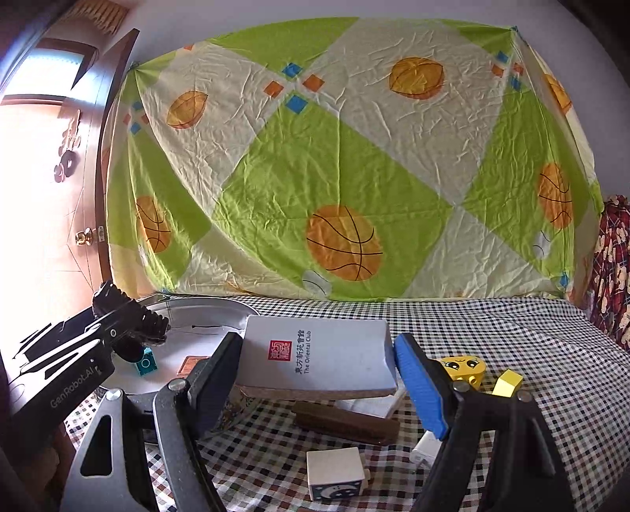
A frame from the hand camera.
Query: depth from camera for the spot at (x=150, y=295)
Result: 604 millimeters
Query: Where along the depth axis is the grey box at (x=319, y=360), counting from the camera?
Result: 107 millimeters
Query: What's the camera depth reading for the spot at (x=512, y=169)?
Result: 371 millimeters
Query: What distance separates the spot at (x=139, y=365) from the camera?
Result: 241 millimeters
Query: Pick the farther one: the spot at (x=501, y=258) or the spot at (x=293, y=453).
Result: the spot at (x=501, y=258)
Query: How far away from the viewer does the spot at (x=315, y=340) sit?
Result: 115 millimeters
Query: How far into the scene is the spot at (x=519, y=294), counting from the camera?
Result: 421 millimeters
